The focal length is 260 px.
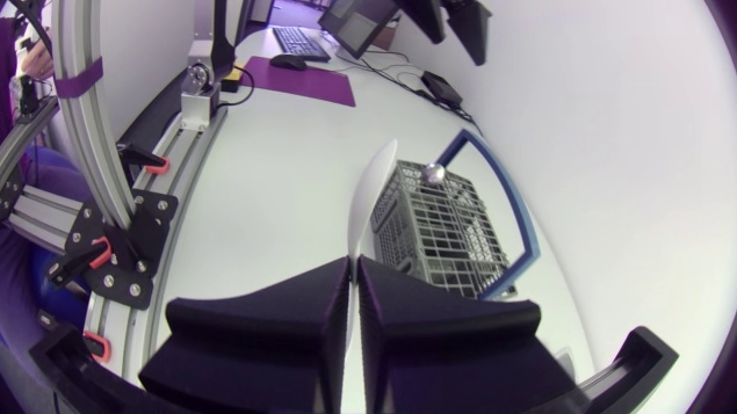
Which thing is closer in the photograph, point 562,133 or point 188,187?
point 188,187

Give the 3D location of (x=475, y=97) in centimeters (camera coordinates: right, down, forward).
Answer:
(48.1, -47.8, 103.7)

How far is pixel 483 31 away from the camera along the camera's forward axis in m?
0.203

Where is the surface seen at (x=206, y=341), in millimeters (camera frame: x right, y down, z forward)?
(-30, 26, 37)

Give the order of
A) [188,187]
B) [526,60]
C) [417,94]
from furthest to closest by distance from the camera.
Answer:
[417,94] > [526,60] > [188,187]

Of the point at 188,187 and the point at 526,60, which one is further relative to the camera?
the point at 526,60

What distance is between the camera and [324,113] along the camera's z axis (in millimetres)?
629

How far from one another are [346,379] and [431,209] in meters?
0.243

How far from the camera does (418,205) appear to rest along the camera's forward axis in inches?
13.20

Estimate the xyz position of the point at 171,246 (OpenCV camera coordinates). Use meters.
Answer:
(-0.253, 0.055, 0.269)

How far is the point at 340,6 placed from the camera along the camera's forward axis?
3.376 feet

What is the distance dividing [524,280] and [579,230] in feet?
0.887

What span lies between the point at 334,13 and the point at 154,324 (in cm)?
139.7

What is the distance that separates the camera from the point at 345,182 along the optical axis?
492mm

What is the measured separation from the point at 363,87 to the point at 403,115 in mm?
178

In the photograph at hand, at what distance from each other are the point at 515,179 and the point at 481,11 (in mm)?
747

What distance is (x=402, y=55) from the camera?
1.452 m

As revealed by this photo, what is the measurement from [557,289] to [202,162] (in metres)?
0.835

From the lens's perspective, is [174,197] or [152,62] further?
[152,62]

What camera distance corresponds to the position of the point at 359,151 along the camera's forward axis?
0.575 metres

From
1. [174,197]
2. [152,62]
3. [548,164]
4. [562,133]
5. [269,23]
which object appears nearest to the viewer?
[174,197]

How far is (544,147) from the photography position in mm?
705

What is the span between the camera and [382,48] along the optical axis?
201.7cm
